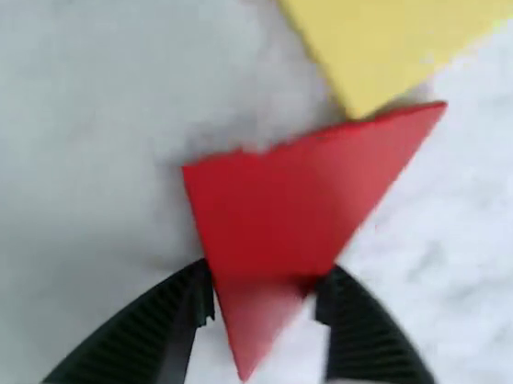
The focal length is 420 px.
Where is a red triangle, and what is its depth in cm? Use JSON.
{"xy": [292, 220], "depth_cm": 12.0}
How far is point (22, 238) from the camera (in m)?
0.132
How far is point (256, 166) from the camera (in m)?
0.113
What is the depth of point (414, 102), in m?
0.122
